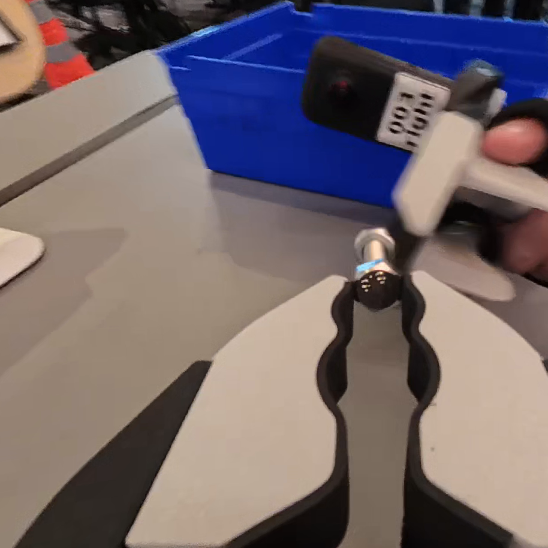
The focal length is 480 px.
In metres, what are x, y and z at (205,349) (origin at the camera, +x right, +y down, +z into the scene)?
(-0.038, 0.046, 0.304)

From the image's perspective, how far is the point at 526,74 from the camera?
0.455m

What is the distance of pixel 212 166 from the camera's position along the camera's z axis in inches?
19.01

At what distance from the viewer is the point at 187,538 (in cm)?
6.5

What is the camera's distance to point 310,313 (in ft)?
0.357

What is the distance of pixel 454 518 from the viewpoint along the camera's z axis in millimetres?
60

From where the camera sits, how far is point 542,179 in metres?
0.174

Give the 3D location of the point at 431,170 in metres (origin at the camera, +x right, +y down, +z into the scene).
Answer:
(0.054, -0.035, 0.158)

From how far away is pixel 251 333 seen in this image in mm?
105

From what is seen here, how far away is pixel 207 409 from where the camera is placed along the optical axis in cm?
8.6

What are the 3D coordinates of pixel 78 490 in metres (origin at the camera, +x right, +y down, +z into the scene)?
(-0.027, 0.031, 0.075)

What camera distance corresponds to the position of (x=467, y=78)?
0.187 metres
